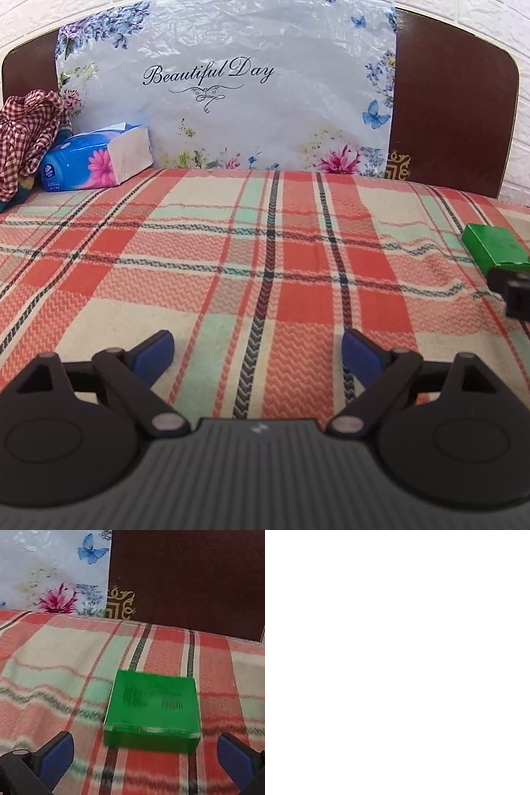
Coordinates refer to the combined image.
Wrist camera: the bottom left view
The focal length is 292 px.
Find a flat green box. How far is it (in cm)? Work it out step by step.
Pixel: (153, 711)
Endpoints: (107, 707), (200, 716)
Span in the image = √((200 - 107)² + (716 - 707)²) = 93 px
Real span ≈ 5.9 cm
Distance from the camera = focal length × real span / span in the image = 292 × 5.9 / 93 = 18.5 cm
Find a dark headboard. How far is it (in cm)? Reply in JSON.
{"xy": [199, 533], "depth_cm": 30.7}
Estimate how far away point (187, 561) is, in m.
0.324
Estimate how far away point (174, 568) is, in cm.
32.9
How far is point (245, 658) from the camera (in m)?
0.287
